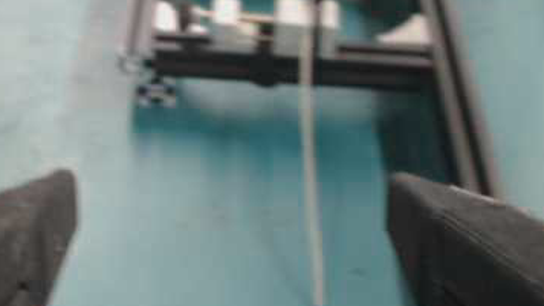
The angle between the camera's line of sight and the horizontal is 42 degrees.
